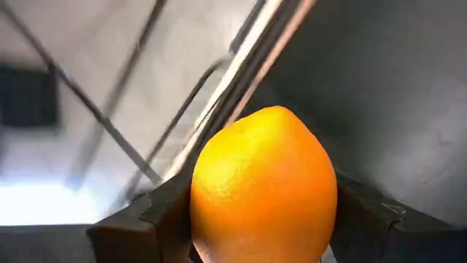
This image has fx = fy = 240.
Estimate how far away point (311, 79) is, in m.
0.282
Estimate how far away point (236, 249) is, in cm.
7.4
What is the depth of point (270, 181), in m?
0.072
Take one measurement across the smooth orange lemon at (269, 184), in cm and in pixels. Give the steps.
Physical size ~ 5.0 cm
Opposite edges: (191, 184), (336, 184)
Apparent size = 336 - 191 = 145 px
